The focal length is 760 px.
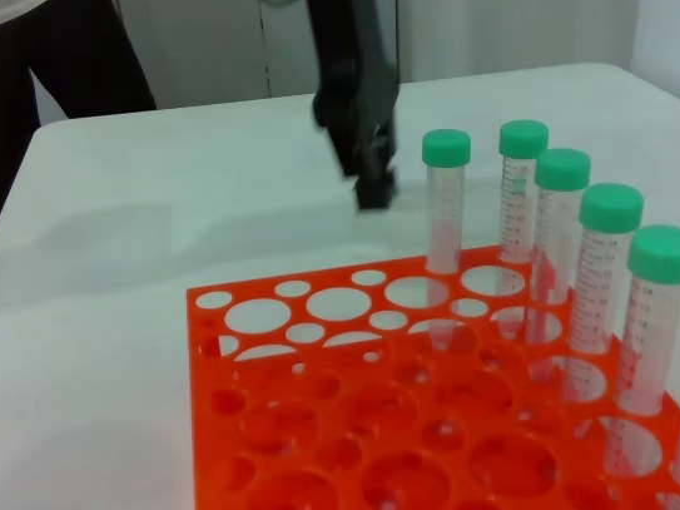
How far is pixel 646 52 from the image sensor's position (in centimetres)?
82.4

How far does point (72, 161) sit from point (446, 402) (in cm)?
48.7

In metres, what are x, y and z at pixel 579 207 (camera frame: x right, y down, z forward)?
(0.094, -0.019, 0.300)

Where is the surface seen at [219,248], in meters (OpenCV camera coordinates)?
(-0.083, -0.004, 0.525)

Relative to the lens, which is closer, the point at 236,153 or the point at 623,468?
the point at 623,468

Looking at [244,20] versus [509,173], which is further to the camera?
[244,20]

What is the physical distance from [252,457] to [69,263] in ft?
0.97

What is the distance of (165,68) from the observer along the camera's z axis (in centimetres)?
215.5

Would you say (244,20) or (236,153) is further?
(244,20)

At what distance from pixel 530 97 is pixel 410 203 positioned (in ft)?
0.92

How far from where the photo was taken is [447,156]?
0.32m

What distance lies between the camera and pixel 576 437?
277mm

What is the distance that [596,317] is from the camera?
288mm

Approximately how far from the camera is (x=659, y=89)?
31.32 inches

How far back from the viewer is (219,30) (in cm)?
212.5

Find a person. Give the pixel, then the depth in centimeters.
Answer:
(19, 26), 120.1 centimeters

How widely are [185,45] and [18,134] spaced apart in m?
0.95

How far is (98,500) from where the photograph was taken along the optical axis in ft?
1.09
